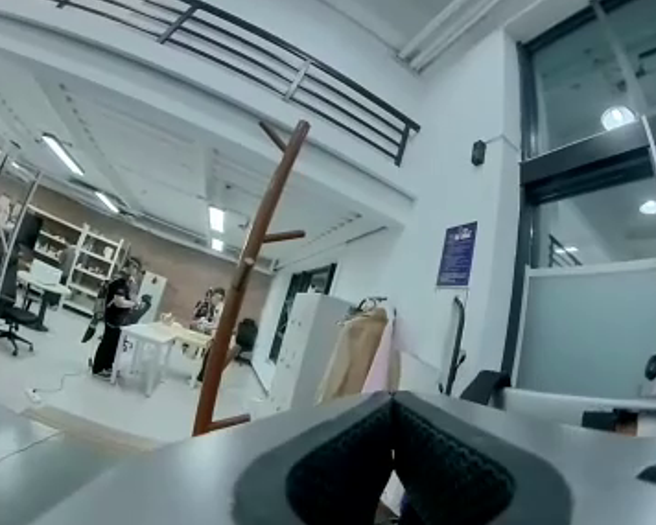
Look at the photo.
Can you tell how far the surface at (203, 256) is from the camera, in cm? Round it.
I'd say 643 cm.

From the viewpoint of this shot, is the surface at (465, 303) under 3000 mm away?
yes

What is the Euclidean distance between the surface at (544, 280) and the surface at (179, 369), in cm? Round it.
Roughly 575 cm in a straight line.

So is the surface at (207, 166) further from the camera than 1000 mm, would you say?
yes

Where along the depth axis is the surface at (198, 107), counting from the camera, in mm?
That's 1961 mm.

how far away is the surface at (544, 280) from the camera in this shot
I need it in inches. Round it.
It's 56 in away.

